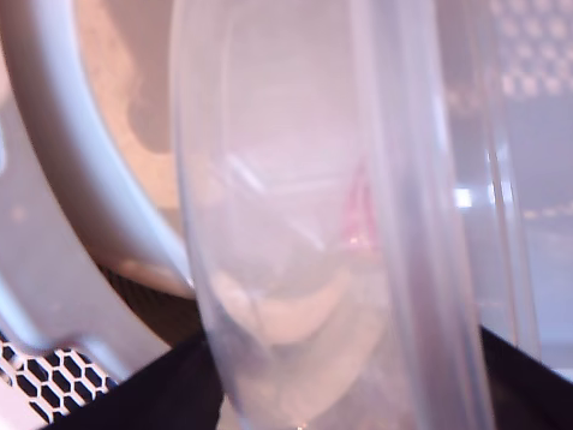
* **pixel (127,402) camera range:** 92 millimeters
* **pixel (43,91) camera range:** 126 millimeters
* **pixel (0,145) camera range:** 106 millimeters
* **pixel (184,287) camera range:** 155 millimeters
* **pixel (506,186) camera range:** 407 millimeters
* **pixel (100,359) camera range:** 119 millimeters
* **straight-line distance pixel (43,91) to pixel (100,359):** 60 millimeters
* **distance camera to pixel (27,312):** 103 millimeters
